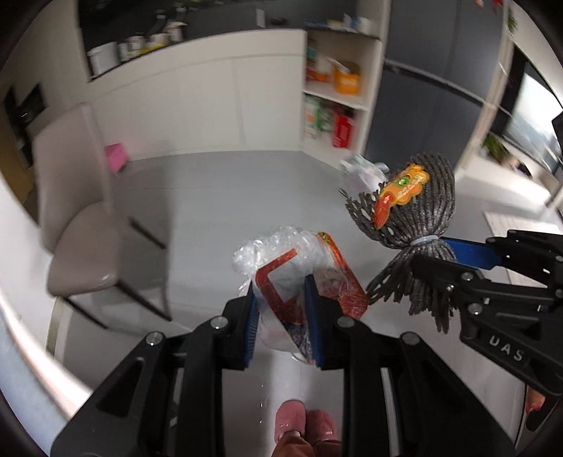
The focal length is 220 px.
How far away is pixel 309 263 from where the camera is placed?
11.5 cm

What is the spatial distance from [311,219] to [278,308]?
1100 millimetres

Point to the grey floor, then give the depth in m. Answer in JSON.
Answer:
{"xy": [225, 196], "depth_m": 1.294}

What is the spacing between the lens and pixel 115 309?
0.83 meters

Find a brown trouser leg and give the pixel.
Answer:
(292, 448)

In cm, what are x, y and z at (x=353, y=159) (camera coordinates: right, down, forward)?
(42.7, -41.7, 121.0)

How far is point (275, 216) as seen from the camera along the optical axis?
3.923 ft

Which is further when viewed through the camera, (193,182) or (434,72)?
(193,182)

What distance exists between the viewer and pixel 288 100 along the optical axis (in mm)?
1254

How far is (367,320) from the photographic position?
0.85 metres

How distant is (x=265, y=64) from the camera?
3.437 ft

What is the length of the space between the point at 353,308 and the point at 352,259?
974 millimetres

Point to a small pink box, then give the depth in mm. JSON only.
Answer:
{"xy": [116, 158], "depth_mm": 1433}

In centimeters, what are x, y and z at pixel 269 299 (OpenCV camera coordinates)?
(-0.6, 3.4, 10.1)

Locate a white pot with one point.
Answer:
(102, 59)

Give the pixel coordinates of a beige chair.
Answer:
[75, 246]

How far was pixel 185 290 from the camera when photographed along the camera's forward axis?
92.6 centimetres

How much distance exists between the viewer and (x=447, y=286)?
0.307 feet

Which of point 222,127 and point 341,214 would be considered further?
point 222,127

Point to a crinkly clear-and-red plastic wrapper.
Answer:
(294,257)

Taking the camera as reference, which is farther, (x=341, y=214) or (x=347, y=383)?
(x=341, y=214)

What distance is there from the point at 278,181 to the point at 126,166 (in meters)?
1.50

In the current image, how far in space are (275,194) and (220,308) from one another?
0.73 metres
